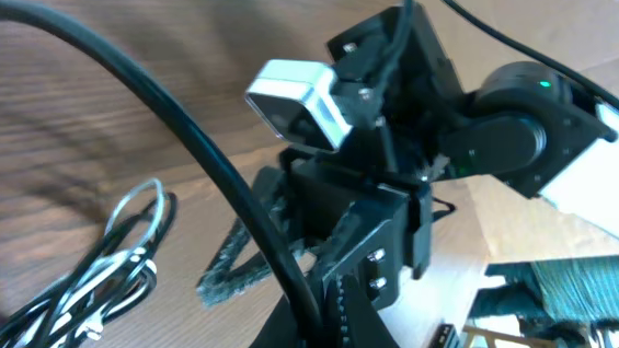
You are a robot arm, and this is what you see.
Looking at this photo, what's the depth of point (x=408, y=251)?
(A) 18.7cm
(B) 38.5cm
A

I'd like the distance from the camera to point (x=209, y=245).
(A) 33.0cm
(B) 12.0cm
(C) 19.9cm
A

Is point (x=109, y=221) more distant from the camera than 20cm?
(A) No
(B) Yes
B

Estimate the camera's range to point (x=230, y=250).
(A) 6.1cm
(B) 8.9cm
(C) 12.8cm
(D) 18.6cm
D

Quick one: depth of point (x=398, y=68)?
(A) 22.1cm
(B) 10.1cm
A

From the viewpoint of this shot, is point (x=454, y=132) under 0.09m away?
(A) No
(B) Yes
A

